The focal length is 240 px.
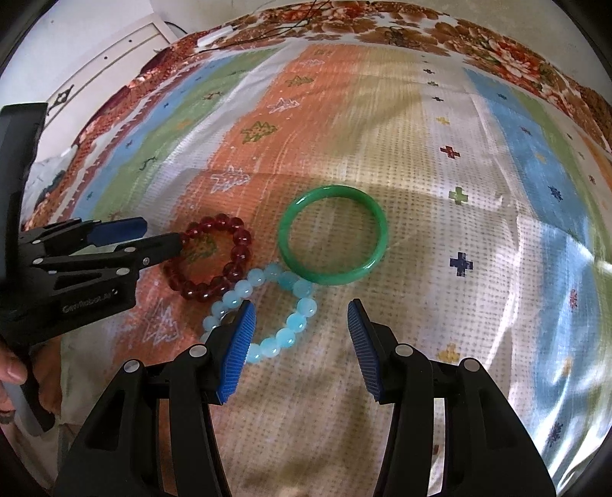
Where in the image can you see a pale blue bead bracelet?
[294,323]

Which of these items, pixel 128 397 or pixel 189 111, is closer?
pixel 128 397

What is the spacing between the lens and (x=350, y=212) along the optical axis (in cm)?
15.9

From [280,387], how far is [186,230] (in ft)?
0.449

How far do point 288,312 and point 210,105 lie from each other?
31.4 centimetres

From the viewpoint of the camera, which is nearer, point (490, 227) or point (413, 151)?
point (490, 227)

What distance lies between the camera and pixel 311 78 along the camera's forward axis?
26.5cm

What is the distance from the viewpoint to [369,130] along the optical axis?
0.193 m

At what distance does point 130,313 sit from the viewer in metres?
0.147

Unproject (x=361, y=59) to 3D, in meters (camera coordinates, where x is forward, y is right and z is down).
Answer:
(0.285, 0.093, -0.316)

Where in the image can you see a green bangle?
(376, 214)

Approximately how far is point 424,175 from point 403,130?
61 mm

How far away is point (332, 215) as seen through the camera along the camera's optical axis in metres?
0.160

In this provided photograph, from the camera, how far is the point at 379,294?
0.130 m

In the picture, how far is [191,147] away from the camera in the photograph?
0.230 m

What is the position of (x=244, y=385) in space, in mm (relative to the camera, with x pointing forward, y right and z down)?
(117, -35, 78)

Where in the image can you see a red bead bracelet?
[239,239]

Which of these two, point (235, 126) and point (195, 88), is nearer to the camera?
point (235, 126)

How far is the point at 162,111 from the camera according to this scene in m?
0.316

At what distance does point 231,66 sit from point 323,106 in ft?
1.020
